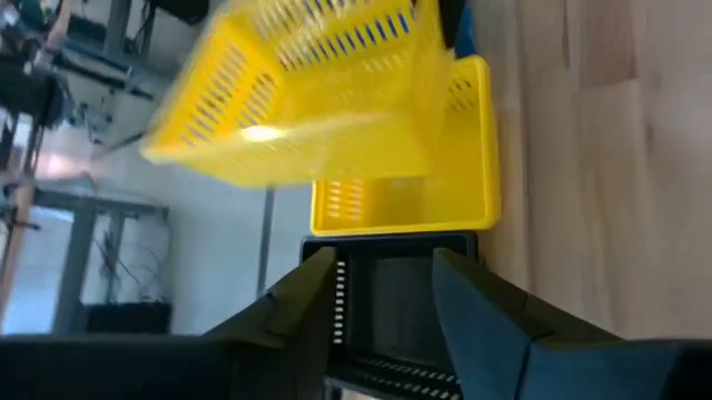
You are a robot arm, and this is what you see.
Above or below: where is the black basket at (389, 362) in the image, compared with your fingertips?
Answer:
Below.
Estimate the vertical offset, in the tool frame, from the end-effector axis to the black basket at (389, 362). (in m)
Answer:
Down 0.171 metres.
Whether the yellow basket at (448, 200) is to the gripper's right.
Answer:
Yes.
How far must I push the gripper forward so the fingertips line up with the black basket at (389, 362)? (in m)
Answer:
About 0.139 metres.
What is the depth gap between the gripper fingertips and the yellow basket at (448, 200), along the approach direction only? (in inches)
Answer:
About 7.8 inches.
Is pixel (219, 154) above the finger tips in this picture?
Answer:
Yes.
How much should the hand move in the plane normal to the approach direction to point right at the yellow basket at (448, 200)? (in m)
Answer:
Right 0.068 metres, then down 0.049 metres.
